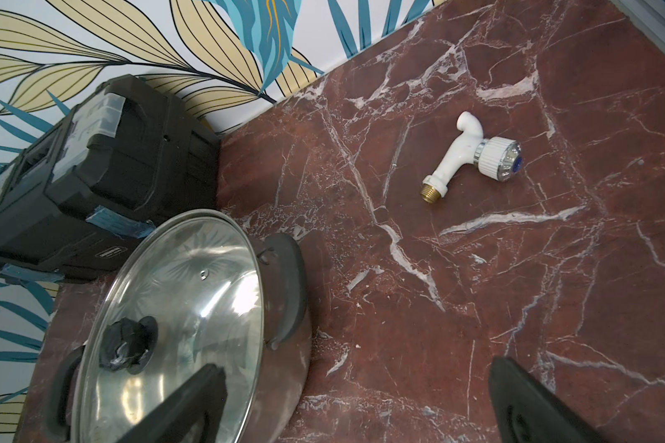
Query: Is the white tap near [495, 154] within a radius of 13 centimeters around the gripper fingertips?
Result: no
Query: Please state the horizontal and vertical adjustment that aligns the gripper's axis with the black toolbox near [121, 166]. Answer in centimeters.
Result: left 30.5 centimeters, then down 2.5 centimeters
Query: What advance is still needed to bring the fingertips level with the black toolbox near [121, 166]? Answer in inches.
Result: 11.2 inches
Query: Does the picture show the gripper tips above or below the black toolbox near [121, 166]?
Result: below
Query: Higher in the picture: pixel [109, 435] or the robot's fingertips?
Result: the robot's fingertips
